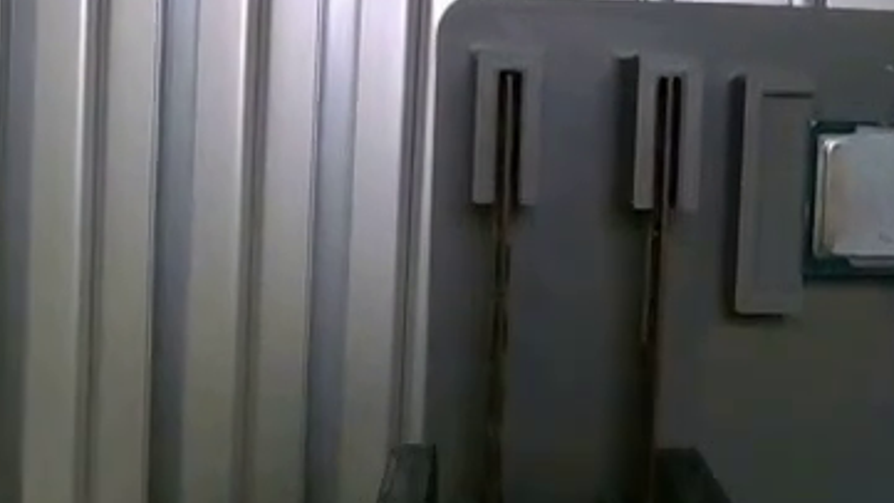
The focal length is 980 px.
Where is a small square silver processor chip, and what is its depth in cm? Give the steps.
Pixel: (880, 216)
Edges: (878, 269), (883, 127)
Size in the image = sqrt((883 - 878)**2 + (269 - 127)**2) = 142 px
True size ~ 3.4 cm
Depth = focal length * true size / size in the image = 980 * 3.4 / 142 = 23.5 cm
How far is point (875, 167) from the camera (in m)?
0.23
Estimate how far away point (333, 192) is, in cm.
24.7
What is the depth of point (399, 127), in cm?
24.6
